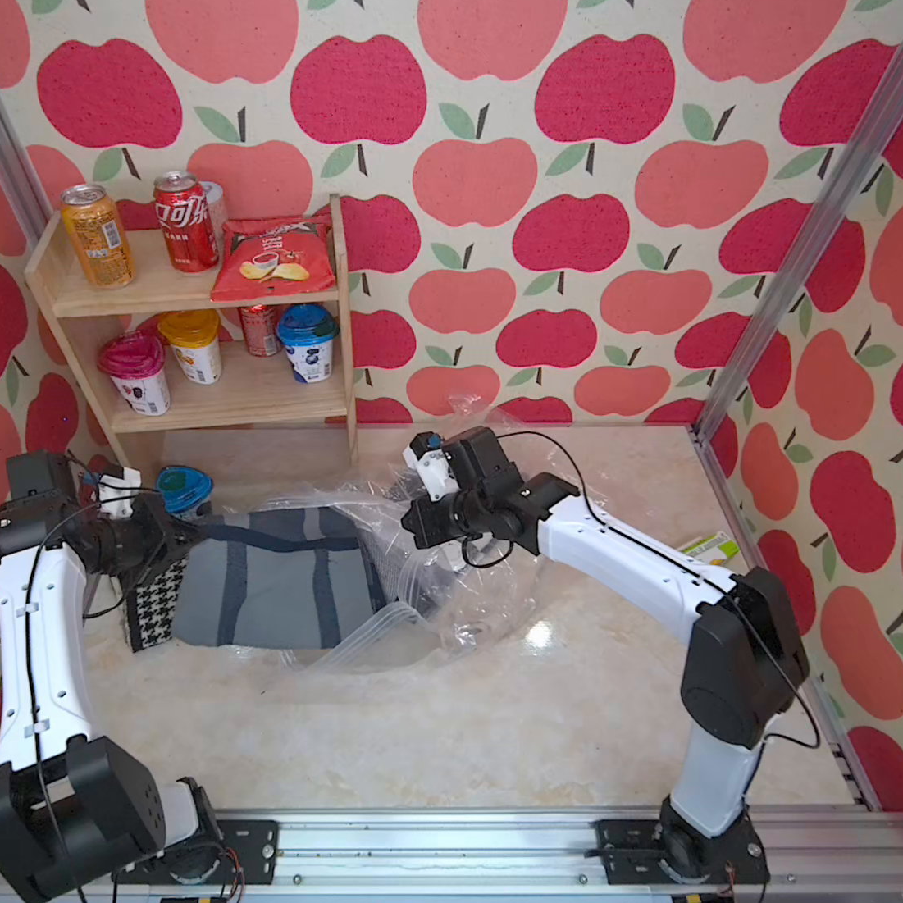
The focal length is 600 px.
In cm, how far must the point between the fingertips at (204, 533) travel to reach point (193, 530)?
1.9
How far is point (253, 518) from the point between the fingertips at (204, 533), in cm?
7.2
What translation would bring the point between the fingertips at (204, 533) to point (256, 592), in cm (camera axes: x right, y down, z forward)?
6.1, 7.8, 1.9
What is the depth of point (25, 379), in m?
0.912
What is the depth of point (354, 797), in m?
0.801
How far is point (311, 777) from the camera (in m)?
0.819
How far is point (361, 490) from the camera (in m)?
0.888
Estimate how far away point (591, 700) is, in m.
0.890
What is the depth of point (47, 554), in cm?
49.7
